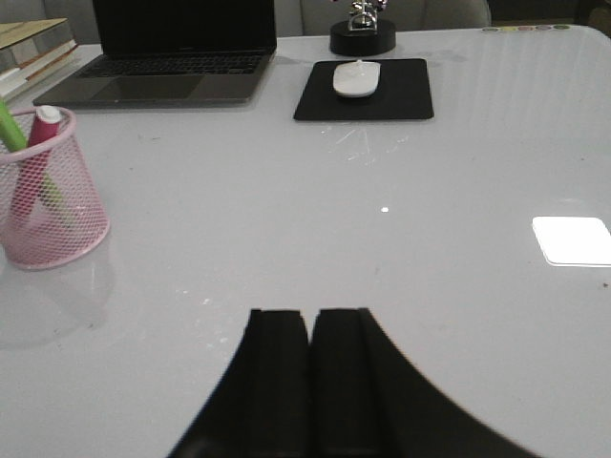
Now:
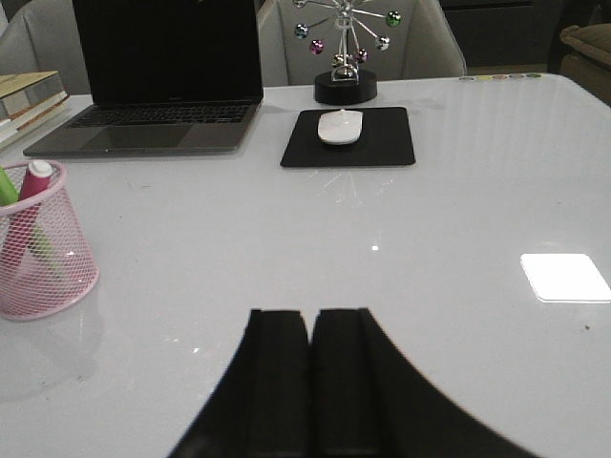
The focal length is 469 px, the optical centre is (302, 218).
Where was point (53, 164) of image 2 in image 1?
[62, 111]
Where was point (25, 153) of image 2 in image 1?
[34, 103]
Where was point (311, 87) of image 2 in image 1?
[327, 37]
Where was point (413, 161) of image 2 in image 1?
[431, 116]
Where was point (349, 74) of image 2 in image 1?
[367, 23]
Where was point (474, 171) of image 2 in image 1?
[494, 127]
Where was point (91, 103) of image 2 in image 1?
[100, 53]
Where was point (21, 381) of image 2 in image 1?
[34, 328]
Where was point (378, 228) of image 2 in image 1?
[392, 185]
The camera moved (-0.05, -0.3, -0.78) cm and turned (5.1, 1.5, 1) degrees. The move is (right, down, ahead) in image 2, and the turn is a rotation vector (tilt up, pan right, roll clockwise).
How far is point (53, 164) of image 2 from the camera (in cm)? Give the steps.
Same point in image 1: (62, 111)
Lens distortion: small
Corrected for the turn = (62, 111) rotated by (-5.1, -1.5, -1) degrees = (49, 157)
Shift in y = 157 - 164 = -7 px, too small to triangulate
Depth ≈ 38.4 cm
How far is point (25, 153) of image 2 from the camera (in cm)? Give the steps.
Same point in image 1: (34, 103)
Lens distortion: small
Corrected for the turn = (34, 103) rotated by (-5.1, -1.5, -1) degrees = (21, 150)
Shift in x = 21 - 25 = -4 px, too small to triangulate
Depth ≈ 65.1 cm
